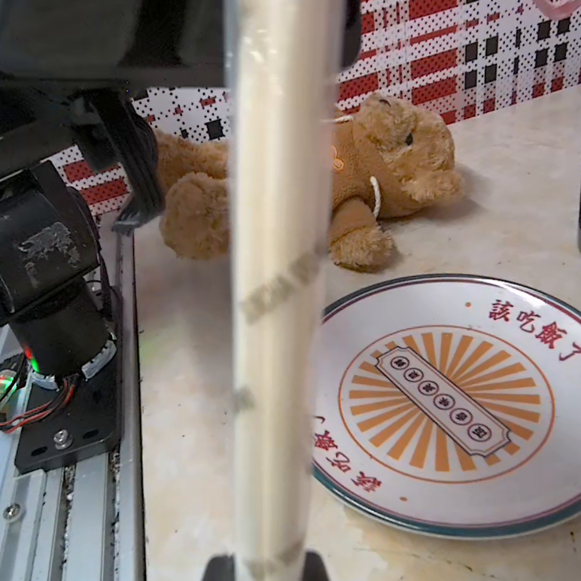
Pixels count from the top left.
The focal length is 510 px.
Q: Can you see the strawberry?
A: nope
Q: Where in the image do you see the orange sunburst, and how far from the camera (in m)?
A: <470, 407>, 0.31 m
